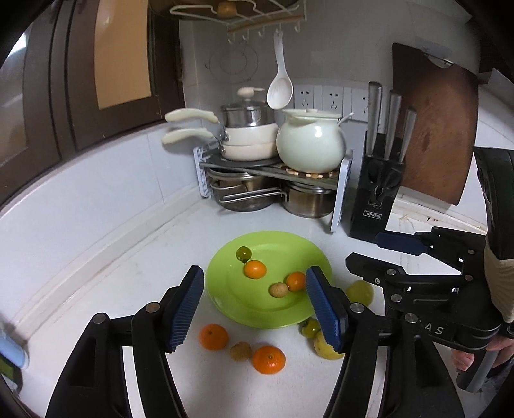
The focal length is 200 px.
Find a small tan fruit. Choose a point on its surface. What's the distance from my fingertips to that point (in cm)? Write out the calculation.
Where the fingertips would meet: pixel (254, 269), depth ≈ 13.1 cm
Small tan fruit: pixel (278, 289), depth ≈ 29.3 cm
Forward = object depth − fingertip depth = 29.3 − 13.1 = 16.2 cm
Right of the fingertips ≈ 3.7 cm
Down from the fingertips ≈ 7.7 cm
Total distance = √(forward² + right² + down²) = √(16.2² + 3.7² + 7.7²) = 18.3 cm
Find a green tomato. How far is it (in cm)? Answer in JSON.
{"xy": [243, 253], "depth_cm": 36.4}
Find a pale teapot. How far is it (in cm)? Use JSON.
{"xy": [311, 145], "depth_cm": 34.8}
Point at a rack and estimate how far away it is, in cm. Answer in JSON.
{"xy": [273, 170], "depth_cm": 43.5}
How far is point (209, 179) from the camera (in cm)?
57.4
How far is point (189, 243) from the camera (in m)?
0.435
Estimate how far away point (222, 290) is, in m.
0.309
